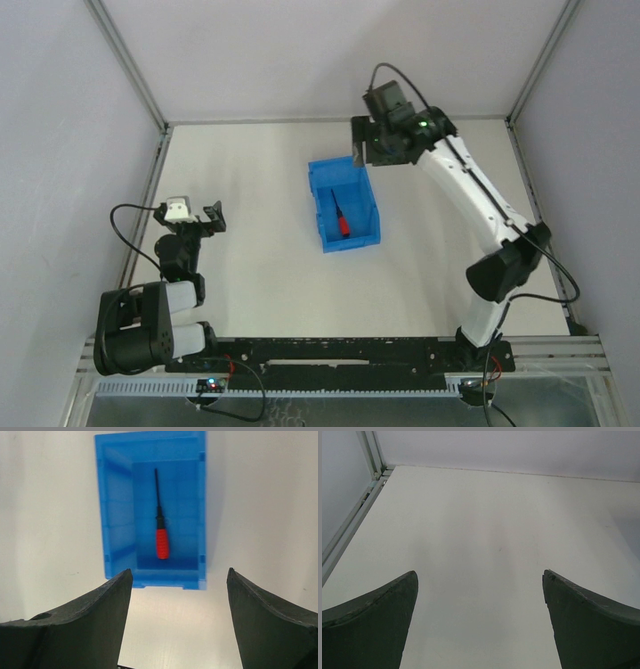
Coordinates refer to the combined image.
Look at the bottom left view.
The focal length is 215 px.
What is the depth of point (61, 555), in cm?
44.9
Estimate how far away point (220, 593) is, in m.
0.420
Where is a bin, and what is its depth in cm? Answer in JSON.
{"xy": [118, 525], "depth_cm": 34.8}
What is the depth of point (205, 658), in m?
0.449
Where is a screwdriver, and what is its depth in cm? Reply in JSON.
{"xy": [160, 528], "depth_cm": 39.9}
